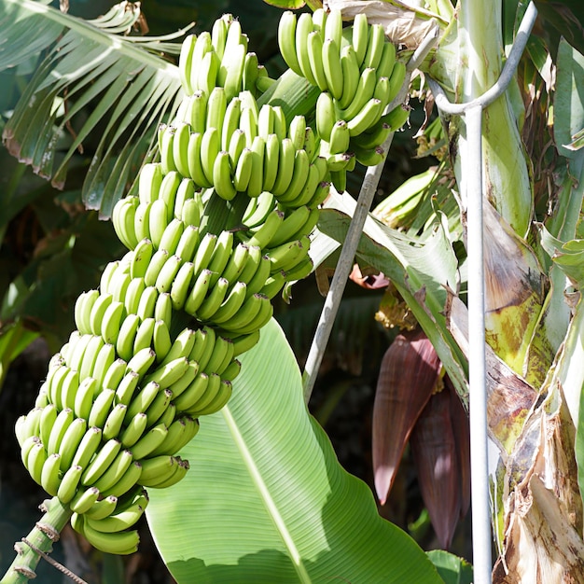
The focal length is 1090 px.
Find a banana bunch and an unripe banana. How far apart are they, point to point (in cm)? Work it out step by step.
Banana bunch: pixel (199, 264), depth ≈ 186.1 cm
Unripe banana: pixel (303, 46), depth ≈ 196.2 cm
Difference across the image ≈ 43.5 cm
Depth difference = 196.2 - 186.1 = 10.1 cm
Distance = √(difference across the image² + depth difference²) = √(43.5² + 10.1²) = 44.7 cm
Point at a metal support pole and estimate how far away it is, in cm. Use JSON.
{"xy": [476, 352], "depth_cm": 187.9}
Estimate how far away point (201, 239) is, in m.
1.928
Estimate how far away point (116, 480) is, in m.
1.779
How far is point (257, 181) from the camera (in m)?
1.905
